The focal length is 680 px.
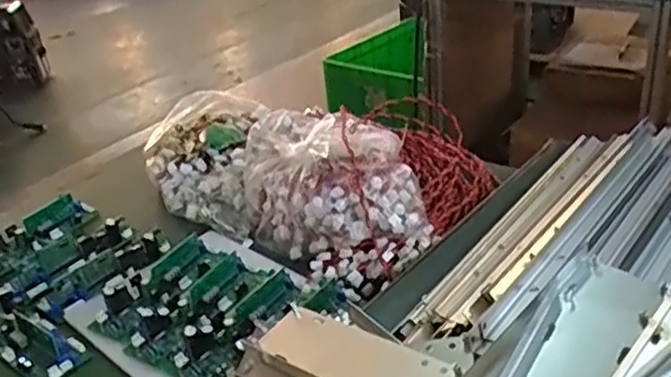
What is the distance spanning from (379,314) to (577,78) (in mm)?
1680

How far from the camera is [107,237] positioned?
2.995ft

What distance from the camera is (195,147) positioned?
3.333ft

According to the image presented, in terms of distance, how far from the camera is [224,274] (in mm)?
792

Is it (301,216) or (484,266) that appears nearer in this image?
(484,266)

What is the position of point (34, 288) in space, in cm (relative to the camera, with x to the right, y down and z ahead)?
(-36.8, 12.3, 82.9)

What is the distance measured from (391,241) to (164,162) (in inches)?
15.18

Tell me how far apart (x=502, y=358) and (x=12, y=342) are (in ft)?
1.832

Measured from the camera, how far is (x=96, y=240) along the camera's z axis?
2.972 ft

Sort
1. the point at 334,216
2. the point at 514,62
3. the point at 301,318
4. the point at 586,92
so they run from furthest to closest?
the point at 514,62
the point at 586,92
the point at 334,216
the point at 301,318

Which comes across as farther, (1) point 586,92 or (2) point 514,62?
(2) point 514,62

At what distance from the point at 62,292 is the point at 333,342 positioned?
40.6cm

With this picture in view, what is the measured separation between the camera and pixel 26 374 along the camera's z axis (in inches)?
27.90

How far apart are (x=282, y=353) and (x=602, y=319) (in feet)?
0.810

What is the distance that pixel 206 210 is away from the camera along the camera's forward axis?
3.026ft

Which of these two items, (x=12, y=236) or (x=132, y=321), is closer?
(x=132, y=321)

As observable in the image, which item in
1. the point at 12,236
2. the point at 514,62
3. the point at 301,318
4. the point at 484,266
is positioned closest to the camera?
the point at 301,318

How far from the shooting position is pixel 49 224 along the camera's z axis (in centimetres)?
95.1

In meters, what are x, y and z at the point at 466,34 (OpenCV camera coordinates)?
(0.419, -0.491, 2.167)

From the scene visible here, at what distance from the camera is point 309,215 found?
2.762 ft

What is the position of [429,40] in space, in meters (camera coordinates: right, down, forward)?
(0.278, -0.439, 2.010)

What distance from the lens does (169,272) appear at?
0.805 metres

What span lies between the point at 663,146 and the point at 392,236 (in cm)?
32.0
